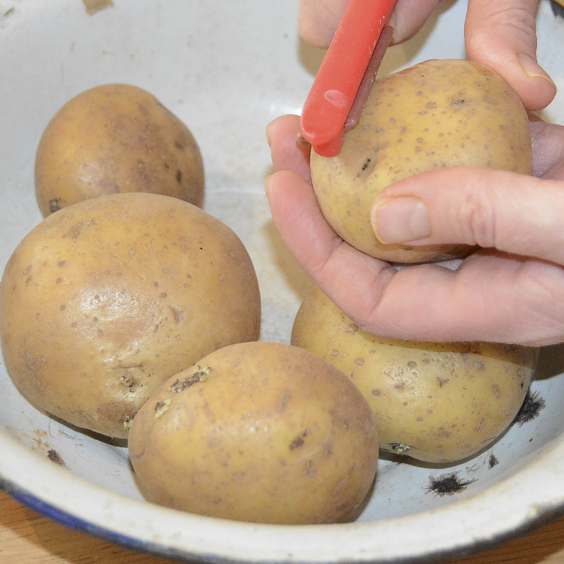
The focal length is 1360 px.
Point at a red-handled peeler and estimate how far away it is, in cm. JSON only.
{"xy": [355, 51], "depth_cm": 42.6}
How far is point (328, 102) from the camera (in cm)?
40.8
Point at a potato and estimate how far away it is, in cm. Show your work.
Position in the image: (121, 303)
Edges: (6, 367), (239, 240)
Span in the image = √((239 - 6)² + (367 - 240)²) = 265 px
Actual span ≈ 8.5 cm
Depth = focal length · actual span / span in the image = 1360 · 8.5 / 265 = 43.6 cm
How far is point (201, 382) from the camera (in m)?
0.410
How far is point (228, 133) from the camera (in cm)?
56.9
